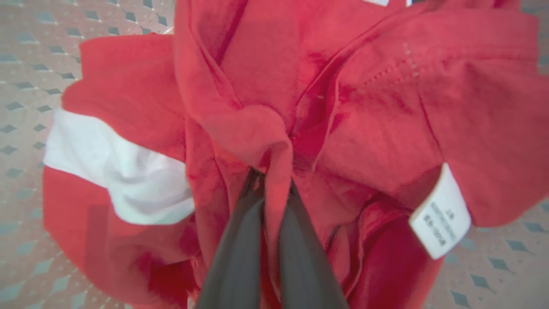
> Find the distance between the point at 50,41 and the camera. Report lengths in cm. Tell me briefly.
The point at 50,41 sits about 10 centimeters away.
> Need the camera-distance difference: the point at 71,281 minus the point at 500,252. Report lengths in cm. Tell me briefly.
Roughly 2 centimeters farther from the camera.
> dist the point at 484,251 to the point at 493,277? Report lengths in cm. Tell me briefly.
Approximately 1 centimeter.
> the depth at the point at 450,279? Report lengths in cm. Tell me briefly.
It's 9 centimeters away.
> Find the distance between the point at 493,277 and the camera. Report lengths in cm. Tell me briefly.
The point at 493,277 sits about 8 centimeters away.
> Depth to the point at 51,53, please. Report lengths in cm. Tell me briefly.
It's about 10 centimeters away.
